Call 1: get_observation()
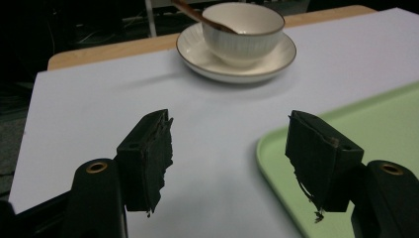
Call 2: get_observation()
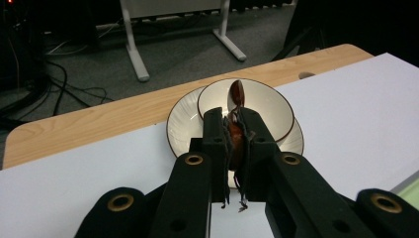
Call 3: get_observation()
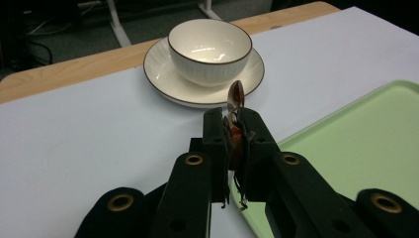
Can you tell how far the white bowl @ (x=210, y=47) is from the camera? about 335mm
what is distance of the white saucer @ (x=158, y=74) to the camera about 326mm
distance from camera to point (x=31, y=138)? about 258mm
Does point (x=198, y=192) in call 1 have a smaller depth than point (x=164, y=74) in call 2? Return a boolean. true
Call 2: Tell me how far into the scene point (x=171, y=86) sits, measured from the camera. about 1367mm
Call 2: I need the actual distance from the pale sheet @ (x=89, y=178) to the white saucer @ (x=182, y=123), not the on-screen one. about 132mm
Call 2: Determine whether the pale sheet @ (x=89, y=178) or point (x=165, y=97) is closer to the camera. the pale sheet @ (x=89, y=178)
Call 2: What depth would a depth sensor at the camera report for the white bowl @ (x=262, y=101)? about 287mm
